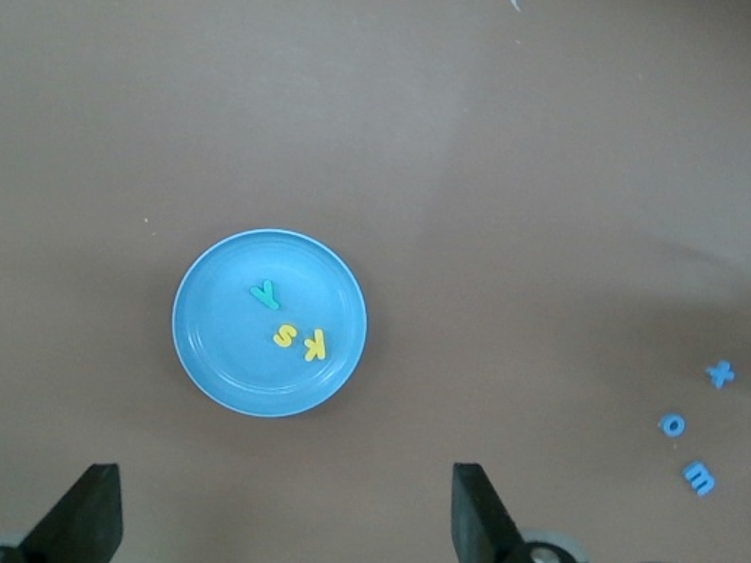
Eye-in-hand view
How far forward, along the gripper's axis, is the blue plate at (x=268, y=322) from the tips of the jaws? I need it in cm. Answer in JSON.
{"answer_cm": 42.9}
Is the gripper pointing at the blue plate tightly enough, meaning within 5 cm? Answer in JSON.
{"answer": false}
